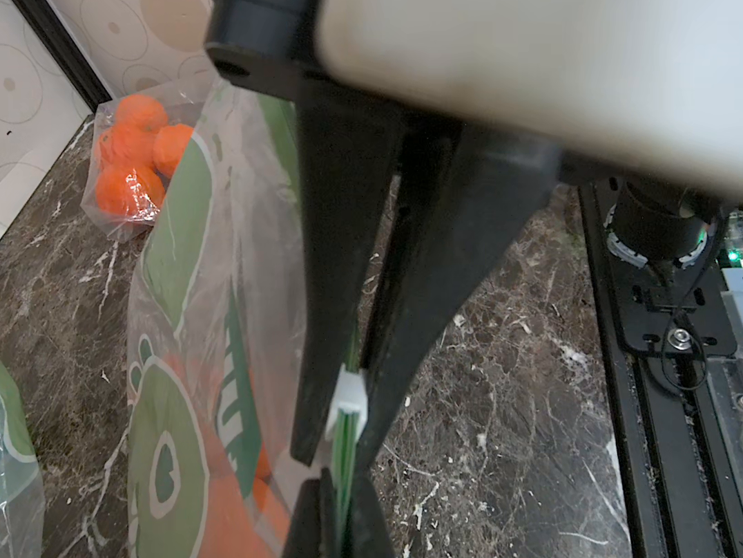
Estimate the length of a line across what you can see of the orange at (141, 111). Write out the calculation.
True span: about 6.3 cm
Edge pixels: (118, 106), (167, 117)
Span in pixels = sqrt((167 - 118)^2 + (117 - 106)^2) = 50 px
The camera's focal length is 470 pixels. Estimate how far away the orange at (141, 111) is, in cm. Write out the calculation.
Depth = focal length * true span / span in pixels = 470 * 6.3 / 50 = 59.2 cm
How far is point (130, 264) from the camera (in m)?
0.534
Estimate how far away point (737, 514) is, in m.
0.280
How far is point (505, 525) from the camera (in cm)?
30.5
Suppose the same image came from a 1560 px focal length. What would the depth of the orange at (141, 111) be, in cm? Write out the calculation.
Depth = focal length * true span / span in pixels = 1560 * 6.3 / 50 = 196.6 cm
